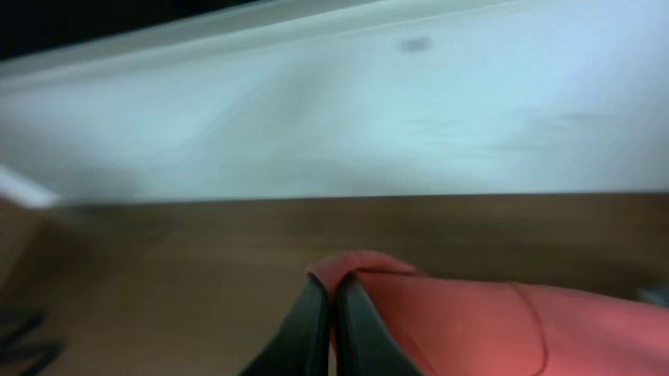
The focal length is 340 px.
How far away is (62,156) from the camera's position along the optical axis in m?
0.754

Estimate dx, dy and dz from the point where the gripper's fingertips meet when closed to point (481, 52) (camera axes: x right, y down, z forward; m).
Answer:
(0.172, -0.189, 0.291)

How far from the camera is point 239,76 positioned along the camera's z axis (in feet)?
1.547

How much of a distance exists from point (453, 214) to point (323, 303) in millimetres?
580

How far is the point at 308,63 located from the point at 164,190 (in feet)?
1.861

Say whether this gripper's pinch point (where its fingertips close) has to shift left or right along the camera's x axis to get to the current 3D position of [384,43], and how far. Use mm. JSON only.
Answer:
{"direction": "right", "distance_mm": 62}

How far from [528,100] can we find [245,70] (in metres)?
0.375

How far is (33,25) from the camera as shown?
0.541 meters

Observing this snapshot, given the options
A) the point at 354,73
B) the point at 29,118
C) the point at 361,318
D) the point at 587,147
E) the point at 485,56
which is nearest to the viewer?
the point at 361,318

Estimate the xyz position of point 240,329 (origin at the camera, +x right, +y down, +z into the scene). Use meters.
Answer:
(-0.163, 0.257, 0.608)

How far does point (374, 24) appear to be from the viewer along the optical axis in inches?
14.95

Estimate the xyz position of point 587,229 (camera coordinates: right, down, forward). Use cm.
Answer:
(40.9, 6.8, 53.6)

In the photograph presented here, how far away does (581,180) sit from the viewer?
1.798 ft

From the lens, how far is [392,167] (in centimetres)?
59.9

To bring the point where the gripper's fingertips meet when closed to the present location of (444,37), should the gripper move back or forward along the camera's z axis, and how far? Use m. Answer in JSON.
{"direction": "forward", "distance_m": 0.282}

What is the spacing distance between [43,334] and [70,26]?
2.108 feet

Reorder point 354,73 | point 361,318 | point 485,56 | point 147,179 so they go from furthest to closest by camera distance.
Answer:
point 147,179 > point 354,73 > point 485,56 > point 361,318

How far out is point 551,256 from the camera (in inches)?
20.89

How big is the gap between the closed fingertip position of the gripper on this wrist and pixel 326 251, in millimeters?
557

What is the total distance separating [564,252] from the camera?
528 mm

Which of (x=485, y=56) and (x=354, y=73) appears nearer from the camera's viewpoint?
(x=485, y=56)

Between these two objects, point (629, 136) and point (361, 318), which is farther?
point (629, 136)

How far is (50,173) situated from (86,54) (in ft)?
1.669

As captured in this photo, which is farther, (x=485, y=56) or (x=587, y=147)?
(x=587, y=147)

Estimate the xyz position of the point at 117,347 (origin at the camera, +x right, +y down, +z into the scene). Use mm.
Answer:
(-421, 316, 661)

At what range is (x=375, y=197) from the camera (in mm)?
676

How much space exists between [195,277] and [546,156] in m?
0.676
